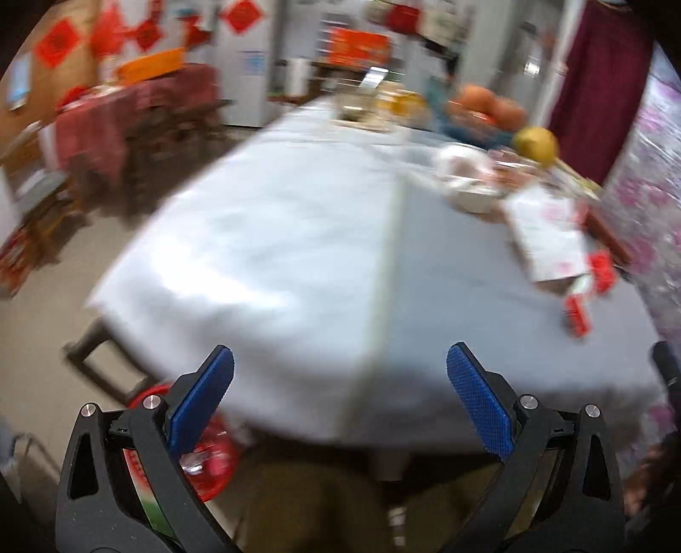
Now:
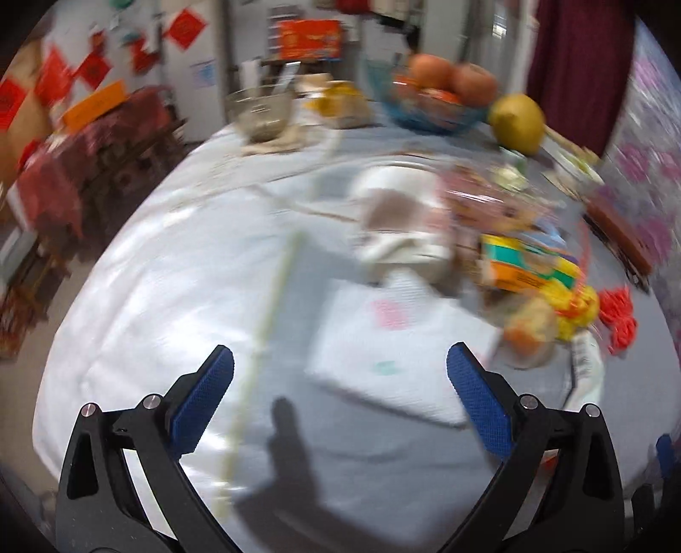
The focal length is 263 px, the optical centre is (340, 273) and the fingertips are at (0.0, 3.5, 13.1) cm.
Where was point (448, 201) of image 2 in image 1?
[495, 170]
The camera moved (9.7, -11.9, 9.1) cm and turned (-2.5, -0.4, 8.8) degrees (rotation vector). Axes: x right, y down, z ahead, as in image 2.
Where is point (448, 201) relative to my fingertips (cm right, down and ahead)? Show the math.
Match in image 1: (495, 170)
Lens distortion: too large to triangulate
Depth ~ 17.7 cm
Right of the camera ~ 7.9 cm
Down from the camera ~ -5.3 cm
From the fingertips = (right, down, depth) - fingertips = (7.9, -5.3, 17.7) - (0.0, 3.5, 13.1) = (7.9, -8.8, 4.6) cm
Between the fingers? no
